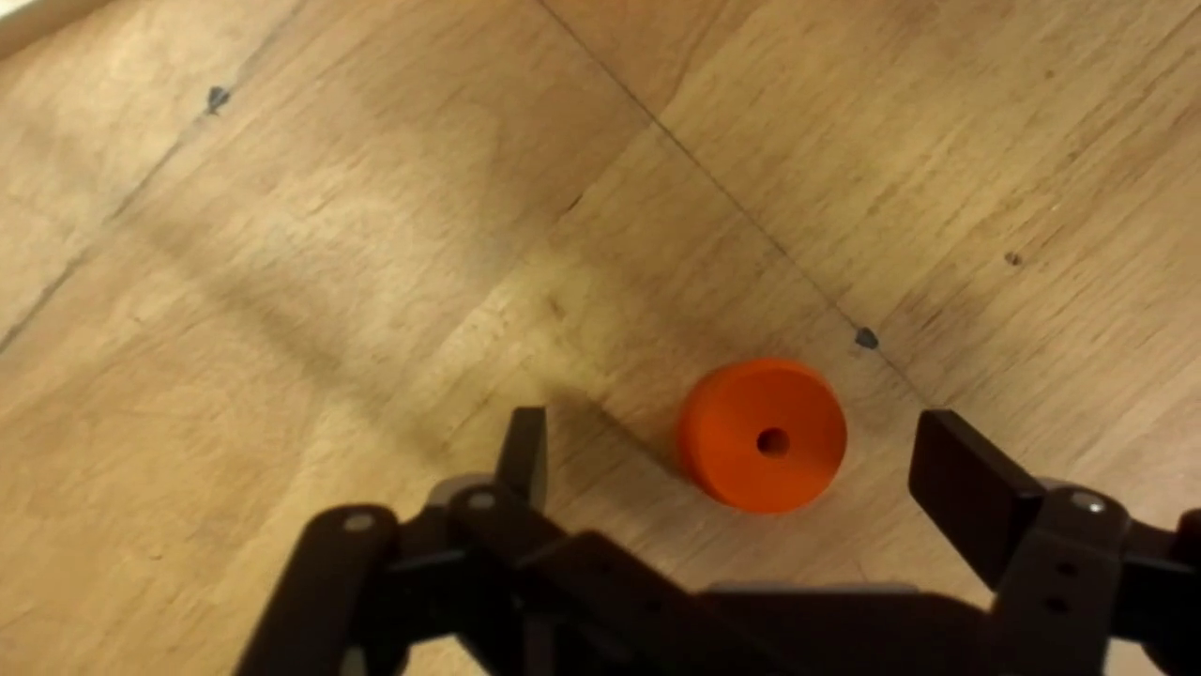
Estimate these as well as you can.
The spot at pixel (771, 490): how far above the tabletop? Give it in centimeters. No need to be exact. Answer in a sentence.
It's 2 cm up.
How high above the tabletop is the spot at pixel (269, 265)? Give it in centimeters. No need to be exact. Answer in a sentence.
Its height is 0 cm.
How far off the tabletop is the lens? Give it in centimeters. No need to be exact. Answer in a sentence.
It's 17 cm up.
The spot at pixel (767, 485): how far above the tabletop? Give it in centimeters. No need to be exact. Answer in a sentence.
It's 2 cm up.
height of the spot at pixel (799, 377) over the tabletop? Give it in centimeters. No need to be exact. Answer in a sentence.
It's 2 cm up.
